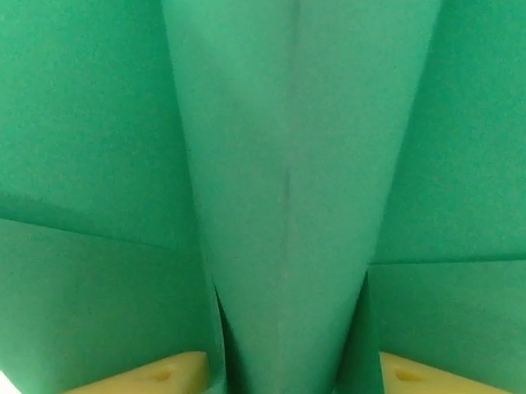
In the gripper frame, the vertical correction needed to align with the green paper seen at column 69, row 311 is 0.8 inches up.
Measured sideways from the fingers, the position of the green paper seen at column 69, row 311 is 1.5 inches to the left.
